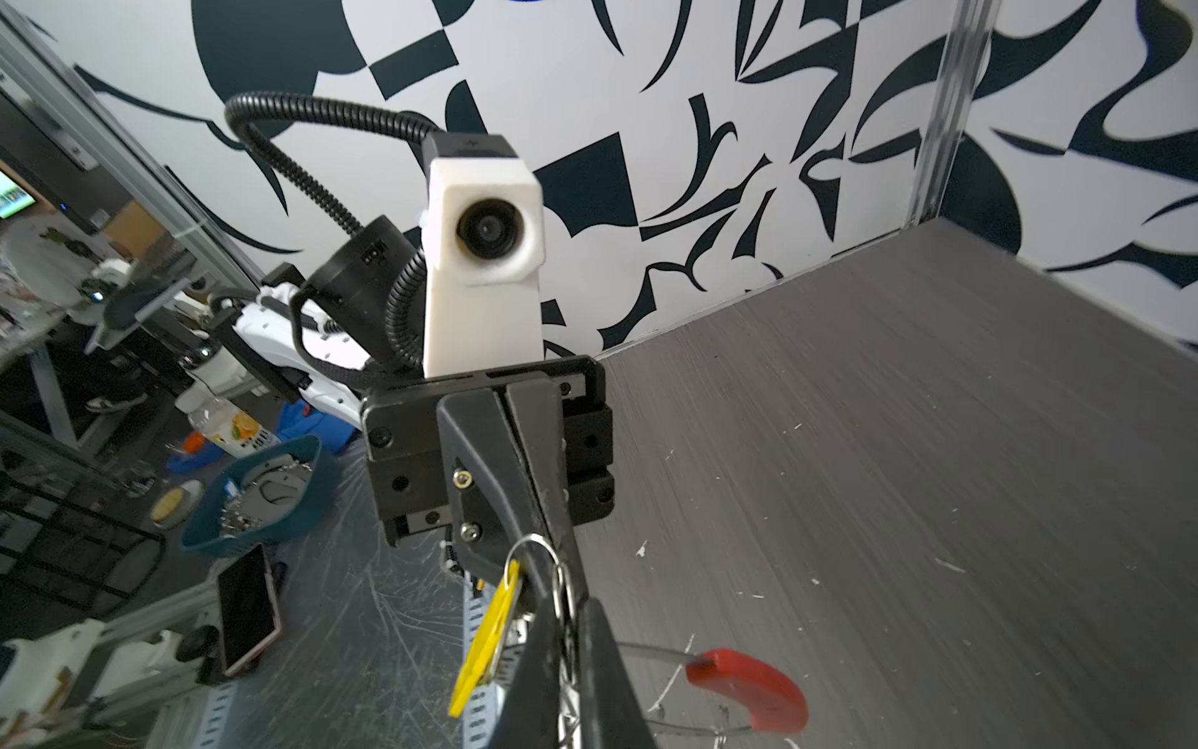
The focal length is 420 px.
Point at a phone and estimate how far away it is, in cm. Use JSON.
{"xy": [251, 625], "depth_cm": 57.3}
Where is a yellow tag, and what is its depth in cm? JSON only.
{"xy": [488, 638], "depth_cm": 11.9}
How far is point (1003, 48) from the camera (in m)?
0.539
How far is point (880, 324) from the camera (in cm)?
58.2
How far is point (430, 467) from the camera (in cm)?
16.3
